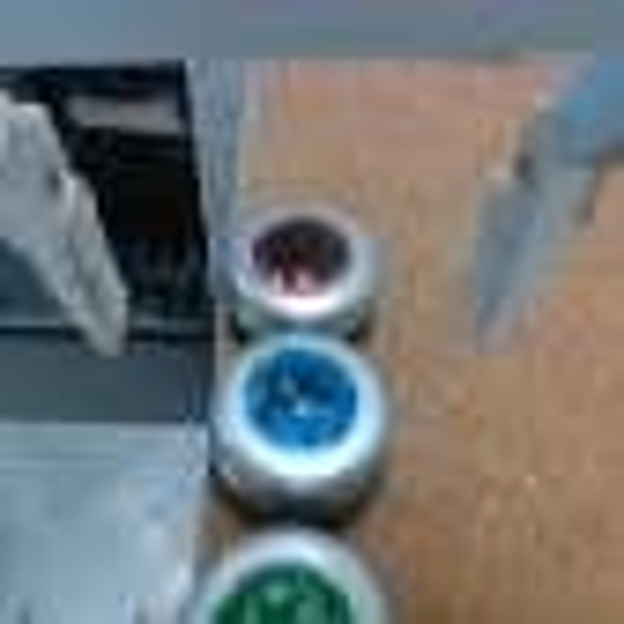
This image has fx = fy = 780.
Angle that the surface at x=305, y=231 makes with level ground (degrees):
2 deg
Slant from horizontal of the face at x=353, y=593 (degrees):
16 deg
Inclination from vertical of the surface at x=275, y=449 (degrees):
78 deg
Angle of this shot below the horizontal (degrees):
50 deg
